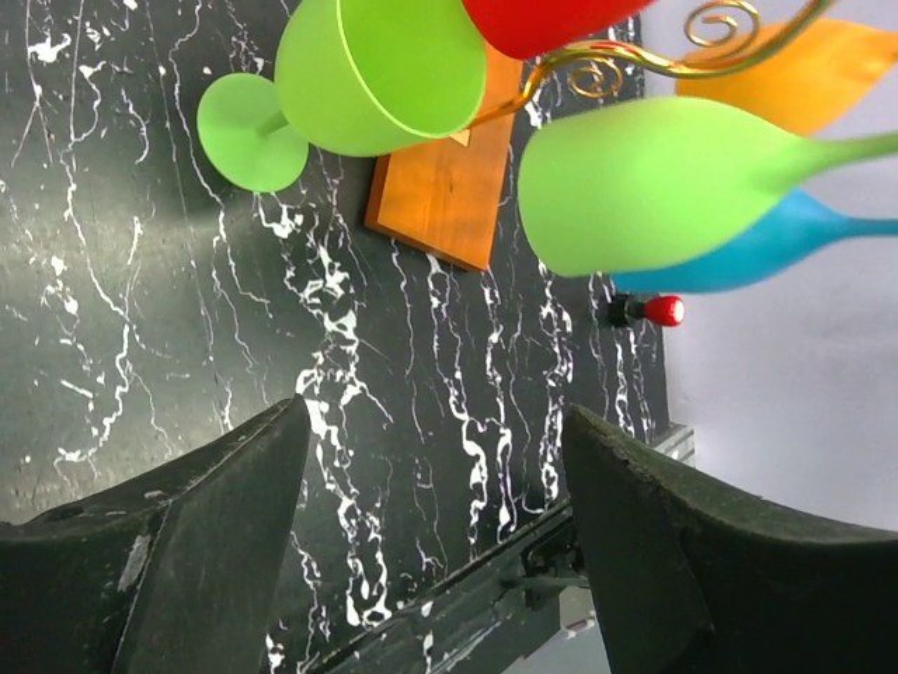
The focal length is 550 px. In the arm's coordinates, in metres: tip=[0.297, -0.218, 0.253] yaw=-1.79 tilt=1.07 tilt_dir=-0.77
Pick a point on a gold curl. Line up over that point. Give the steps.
Gold curl: pixel (740, 62)
Going straight down, the gripper lands at: (157, 365)
Offset right in the picture ≈ 0.237 m
Offset up in the picture ≈ 0.175 m
Picture right, in the arm's axes = (cos(yaw), sin(yaw)) = (cos(-1.79), sin(-1.79)) = (-0.217, -0.976)
Picture up, in the arm's axes = (-sin(yaw), cos(yaw)) = (0.976, -0.217)
Move = offset right * picture right + offset up * picture up = 0.237 * (-0.217, -0.976) + 0.175 * (0.976, -0.217) = (0.119, -0.269) m
New position = tip + move = (0.297, -0.218) + (0.119, -0.269) = (0.416, -0.487) m
Distance to move = sqrt(0.119^2 + (-0.269)^2) = 0.294 m
Lined up to begin with (within 0.02 m)? 0.294 >= 0.02, so no
